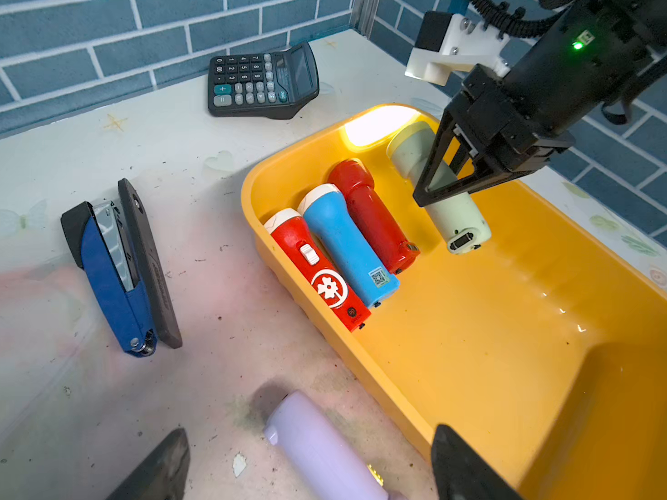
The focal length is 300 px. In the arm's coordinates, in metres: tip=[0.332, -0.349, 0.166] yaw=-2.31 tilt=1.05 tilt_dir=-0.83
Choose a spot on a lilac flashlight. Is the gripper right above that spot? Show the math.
Lilac flashlight: pixel (323, 452)
Going straight down, the gripper lands at: (276, 453)
Error right in the picture ≈ 0.028 m
Error up in the picture ≈ -0.001 m
Picture right, in the arm's axes = (cos(yaw), sin(yaw)) = (cos(-2.31), sin(-2.31)) = (-0.674, -0.739)
Picture up, in the arm's axes = (-sin(yaw), cos(yaw)) = (0.739, -0.674)
Move = error right * picture right + error up * picture up = 0.028 * (-0.674, -0.739) + (-0.001) * (0.739, -0.674) = (-0.020, -0.020) m
Goal = tip + move = (0.332, -0.349) + (-0.020, -0.020) = (0.312, -0.369) m
Distance to move = sqrt((-0.020)^2 + (-0.020)^2) = 0.028 m
Lined up (within 0.02 m)? 0.028 >= 0.02, so no
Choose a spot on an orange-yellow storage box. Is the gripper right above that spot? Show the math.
Orange-yellow storage box: pixel (497, 343)
Going straight down, the gripper lands at: (276, 453)
Error right in the picture ≈ 0.204 m
Error up in the picture ≈ 0.083 m
Picture right, in the arm's axes = (cos(yaw), sin(yaw)) = (cos(-2.31), sin(-2.31)) = (-0.674, -0.739)
Picture up, in the arm's axes = (-sin(yaw), cos(yaw)) = (0.739, -0.674)
Move = error right * picture right + error up * picture up = 0.204 * (-0.674, -0.739) + 0.083 * (0.739, -0.674) = (-0.076, -0.207) m
Goal = tip + move = (0.332, -0.349) + (-0.076, -0.207) = (0.256, -0.556) m
Distance to move = sqrt((-0.076)^2 + (-0.207)^2) = 0.221 m
Lined up (within 0.02 m)? 0.221 >= 0.02, so no
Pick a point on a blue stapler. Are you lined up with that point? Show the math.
Blue stapler: pixel (121, 263)
Going straight down, the gripper lands at: (276, 453)
Error right in the picture ≈ -0.135 m
Error up in the picture ≈ 0.122 m
Picture right, in the arm's axes = (cos(yaw), sin(yaw)) = (cos(-2.31), sin(-2.31)) = (-0.674, -0.739)
Picture up, in the arm's axes = (-sin(yaw), cos(yaw)) = (0.739, -0.674)
Move = error right * picture right + error up * picture up = -0.135 * (-0.674, -0.739) + 0.122 * (0.739, -0.674) = (0.181, 0.018) m
Goal = tip + move = (0.332, -0.349) + (0.181, 0.018) = (0.513, -0.331) m
Distance to move = sqrt(0.181^2 + 0.018^2) = 0.182 m
Lined up (within 0.02 m)? 0.182 >= 0.02, so no
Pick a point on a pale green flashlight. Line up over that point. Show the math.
Pale green flashlight: pixel (450, 211)
Going straight down, the gripper lands at: (276, 453)
Error right in the picture ≈ 0.143 m
Error up in the picture ≈ 0.172 m
Picture right, in the arm's axes = (cos(yaw), sin(yaw)) = (cos(-2.31), sin(-2.31)) = (-0.674, -0.739)
Picture up, in the arm's axes = (-sin(yaw), cos(yaw)) = (0.739, -0.674)
Move = error right * picture right + error up * picture up = 0.143 * (-0.674, -0.739) + 0.172 * (0.739, -0.674) = (0.031, -0.222) m
Goal = tip + move = (0.332, -0.349) + (0.031, -0.222) = (0.363, -0.571) m
Distance to move = sqrt(0.031^2 + (-0.222)^2) = 0.224 m
Lined up already (within 0.02 m)? 0.224 >= 0.02, so no
